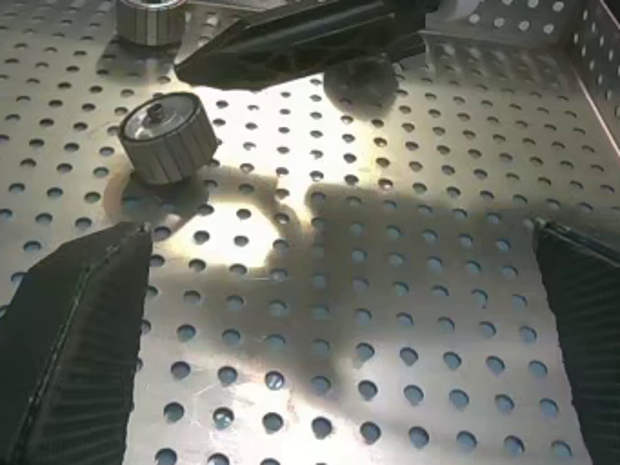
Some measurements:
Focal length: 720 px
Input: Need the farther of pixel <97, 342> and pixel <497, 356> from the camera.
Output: pixel <497, 356>
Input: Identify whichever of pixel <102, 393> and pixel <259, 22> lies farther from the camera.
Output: pixel <259, 22>
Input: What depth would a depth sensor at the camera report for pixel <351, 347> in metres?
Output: 0.239
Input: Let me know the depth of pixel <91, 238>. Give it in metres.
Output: 0.092
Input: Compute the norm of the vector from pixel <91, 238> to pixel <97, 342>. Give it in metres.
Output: 0.018
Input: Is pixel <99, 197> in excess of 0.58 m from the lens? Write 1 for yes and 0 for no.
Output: 0
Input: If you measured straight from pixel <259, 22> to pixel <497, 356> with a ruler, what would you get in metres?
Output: 0.143
